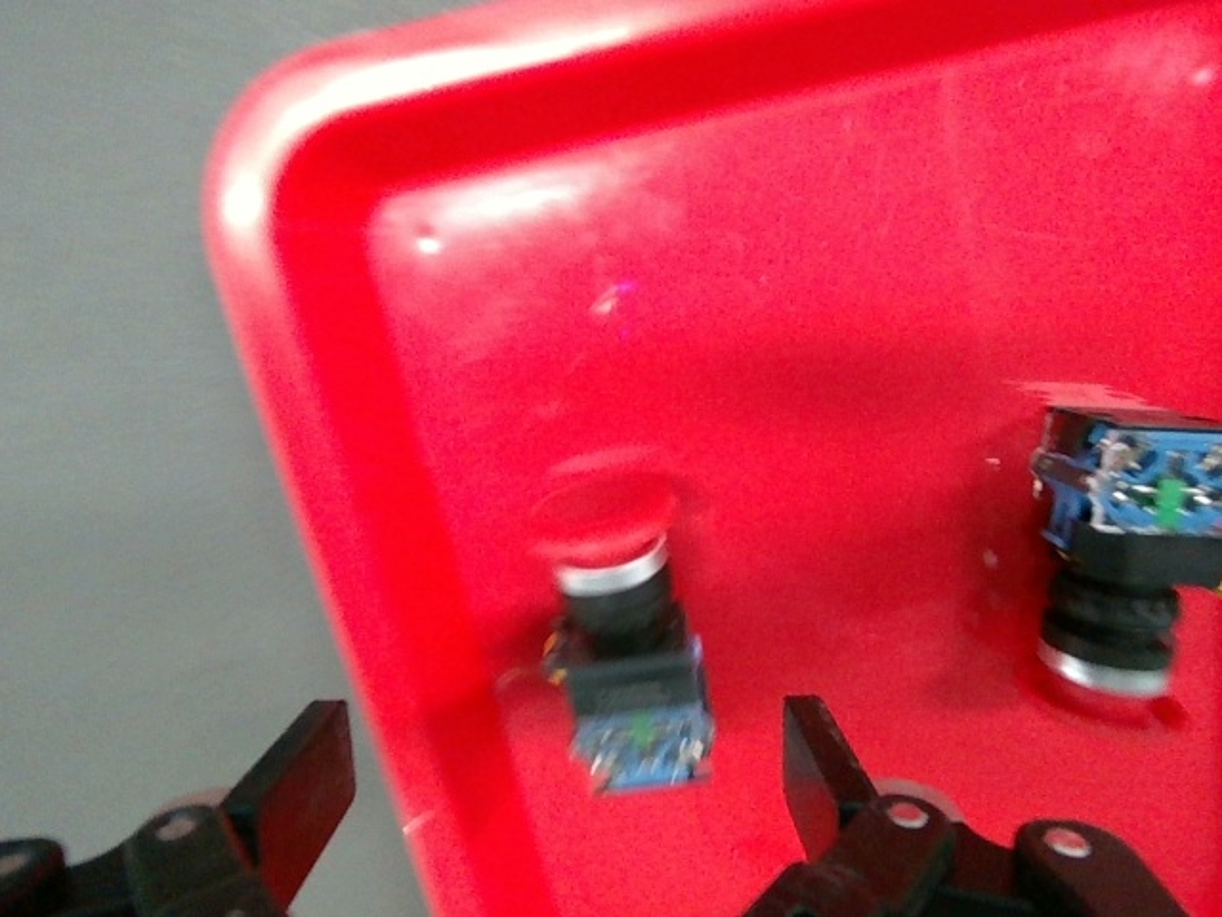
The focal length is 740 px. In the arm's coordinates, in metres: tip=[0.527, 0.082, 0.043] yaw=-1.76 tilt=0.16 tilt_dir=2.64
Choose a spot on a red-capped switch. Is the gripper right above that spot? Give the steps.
Red-capped switch: pixel (621, 660)
Going straight down, the gripper lands at: (579, 698)
Gap right in the picture ≈ 0.010 m
Gap up in the picture ≈ 0.010 m
Picture right, in the arm's axes = (cos(yaw), sin(yaw)) = (cos(-1.76), sin(-1.76)) = (-0.188, -0.982)
Picture up, in the arm's axes = (-sin(yaw), cos(yaw)) = (0.982, -0.188)
Move = gap right × picture right + gap up × picture up = 0.010 × (-0.188, -0.982) + 0.010 × (0.982, -0.188) = (0.008, -0.012) m
New position = tip + move = (0.527, 0.082) + (0.008, -0.012) = (0.535, 0.070) m
Distance to move = √(0.008² + (-0.012)²) = 0.014 m
Lined up (within 0.02 m)? 0.014 < 0.02, so yes
